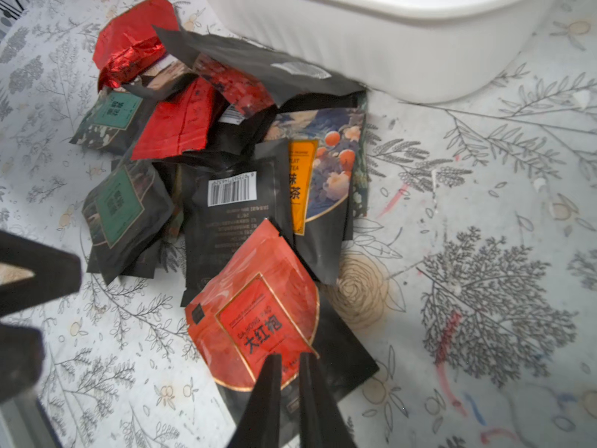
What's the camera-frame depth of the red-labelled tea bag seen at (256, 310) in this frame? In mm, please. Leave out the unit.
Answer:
133
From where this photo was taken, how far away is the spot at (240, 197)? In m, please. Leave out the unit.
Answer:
0.146
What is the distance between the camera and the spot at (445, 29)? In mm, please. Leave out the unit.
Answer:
96
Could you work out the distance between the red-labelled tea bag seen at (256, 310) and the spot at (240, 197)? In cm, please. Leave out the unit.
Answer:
6.0
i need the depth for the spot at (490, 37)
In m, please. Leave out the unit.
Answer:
0.100
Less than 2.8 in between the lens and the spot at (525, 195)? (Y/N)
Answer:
N
